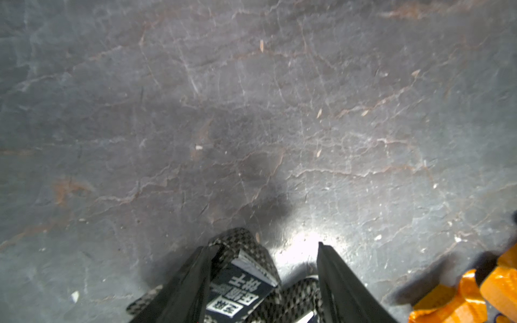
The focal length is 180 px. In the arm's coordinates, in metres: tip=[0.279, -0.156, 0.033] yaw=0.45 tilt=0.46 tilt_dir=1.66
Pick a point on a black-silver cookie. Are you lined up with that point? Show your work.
Black-silver cookie: at (240, 283)
Spot straight below the gripper: (258, 248)
Gap right in the image: about -0.011 m
Gap up in the image: about -0.012 m
Image right, in the arm's axes = (cos(yaw), sin(yaw)) = (cos(0.45), sin(0.45)) = (0.900, 0.435)
Image up, in the arm's axes = (-sin(yaw), cos(yaw)) = (-0.435, 0.900)
Move = gap right * image right + gap up * image up = -0.011 * (0.900, 0.435) + (-0.012) * (-0.435, 0.900) = (-0.005, -0.016) m
Target = tip + move = (0.279, -0.156) + (-0.005, -0.016) = (0.274, -0.172) m
Distance to move = sqrt((-0.005)^2 + (-0.016)^2) = 0.017 m
Lined up (within 0.02 m)? 0.017 < 0.02, so yes
